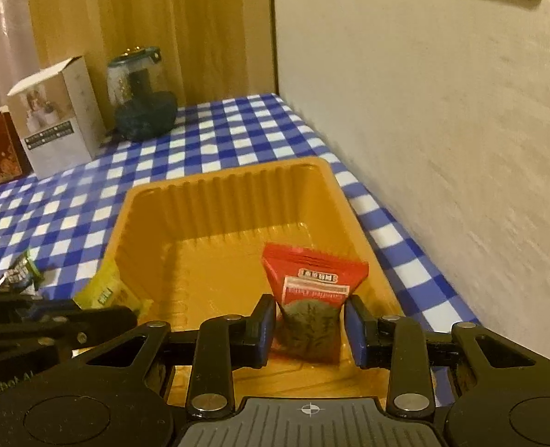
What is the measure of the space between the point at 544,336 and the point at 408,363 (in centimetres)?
19.5

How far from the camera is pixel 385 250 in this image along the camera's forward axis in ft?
1.072

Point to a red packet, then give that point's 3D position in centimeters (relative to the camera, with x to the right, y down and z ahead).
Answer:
(313, 293), at (1.5, 2.8, 13.5)

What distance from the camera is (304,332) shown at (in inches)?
5.19

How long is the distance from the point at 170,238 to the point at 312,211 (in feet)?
0.512

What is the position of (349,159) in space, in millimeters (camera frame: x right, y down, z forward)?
(100, -86, 453)

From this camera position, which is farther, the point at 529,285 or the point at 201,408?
the point at 529,285

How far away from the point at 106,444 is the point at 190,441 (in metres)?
0.015

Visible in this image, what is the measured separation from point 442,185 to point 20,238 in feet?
1.805

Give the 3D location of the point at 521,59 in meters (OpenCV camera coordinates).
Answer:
(0.146, -0.101, 0.152)

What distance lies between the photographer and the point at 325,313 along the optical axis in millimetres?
132

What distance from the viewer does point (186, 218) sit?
36.1cm

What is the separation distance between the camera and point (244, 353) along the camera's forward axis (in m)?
0.090

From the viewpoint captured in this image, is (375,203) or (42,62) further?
(42,62)

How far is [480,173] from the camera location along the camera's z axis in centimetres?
22.0

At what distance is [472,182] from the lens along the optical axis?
23.1cm

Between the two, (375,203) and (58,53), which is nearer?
(375,203)

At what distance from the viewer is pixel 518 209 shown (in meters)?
0.189
